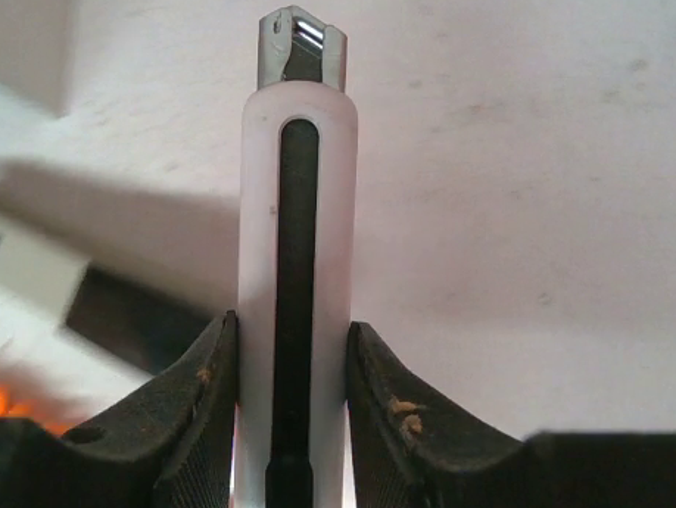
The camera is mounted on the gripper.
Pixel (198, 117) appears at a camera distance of 9.5 in.
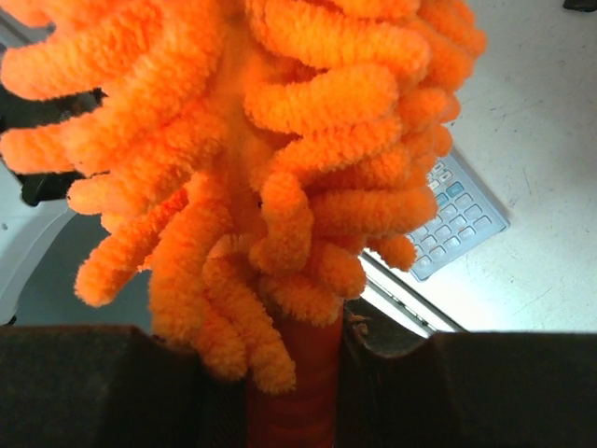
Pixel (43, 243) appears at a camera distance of 12.5 in.
